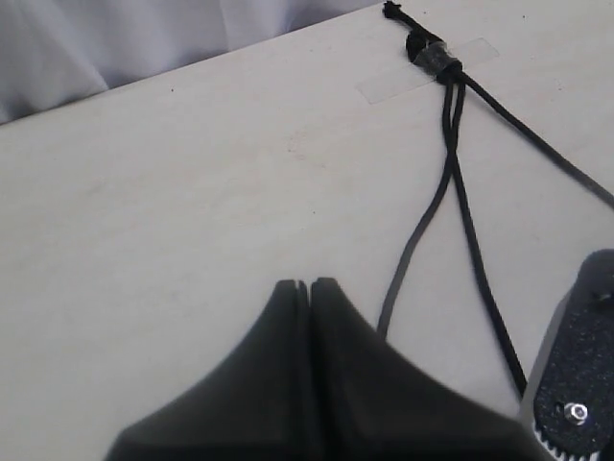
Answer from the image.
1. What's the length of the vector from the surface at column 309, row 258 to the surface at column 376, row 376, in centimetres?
About 29.5 cm
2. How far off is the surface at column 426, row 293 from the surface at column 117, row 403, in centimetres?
About 22.6 cm
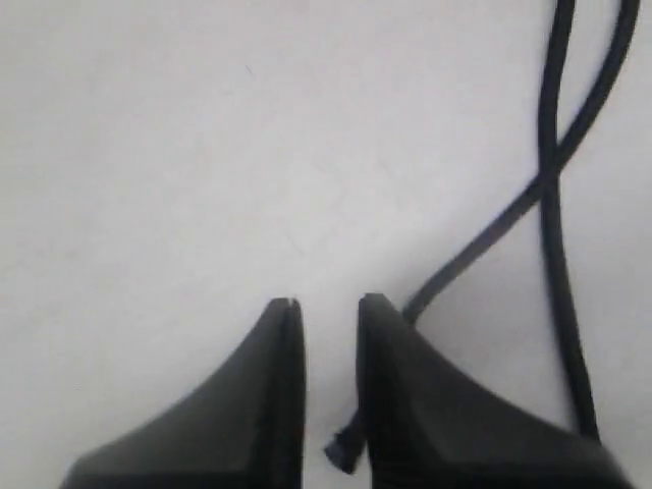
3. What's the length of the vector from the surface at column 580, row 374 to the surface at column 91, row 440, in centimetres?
About 21.2 cm
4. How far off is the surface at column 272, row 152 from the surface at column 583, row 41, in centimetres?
About 12.8 cm
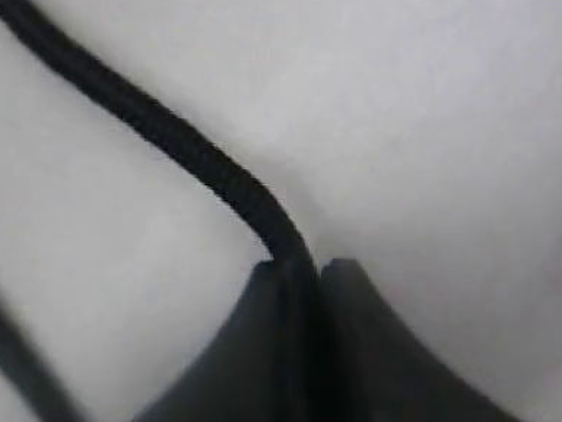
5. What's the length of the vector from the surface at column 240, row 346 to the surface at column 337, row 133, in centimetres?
About 6.2 cm
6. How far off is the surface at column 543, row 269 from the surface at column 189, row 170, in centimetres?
About 7.1 cm
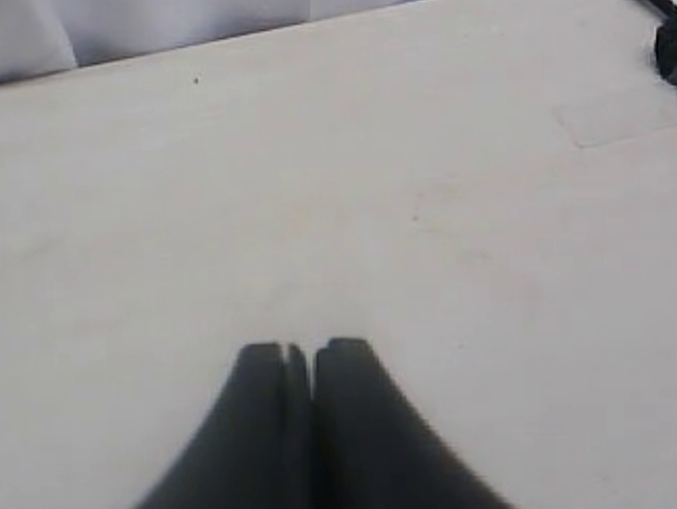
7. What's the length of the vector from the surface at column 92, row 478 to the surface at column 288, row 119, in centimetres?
About 20.8 cm
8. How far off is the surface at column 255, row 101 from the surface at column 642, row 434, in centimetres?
About 25.2 cm
